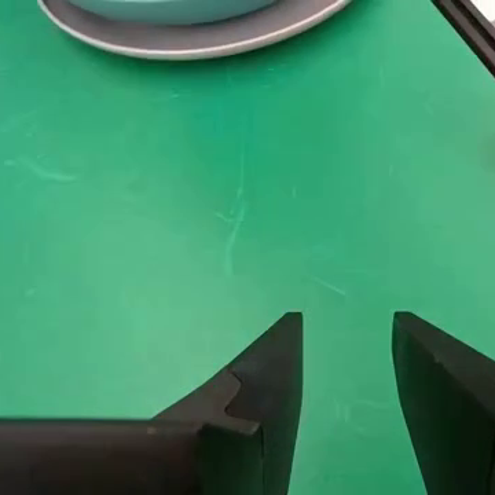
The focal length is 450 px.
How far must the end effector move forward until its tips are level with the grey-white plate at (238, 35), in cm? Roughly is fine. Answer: I'd say 20cm.
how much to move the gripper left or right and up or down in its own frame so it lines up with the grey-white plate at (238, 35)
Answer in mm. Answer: You'd move 51mm left and 88mm up.
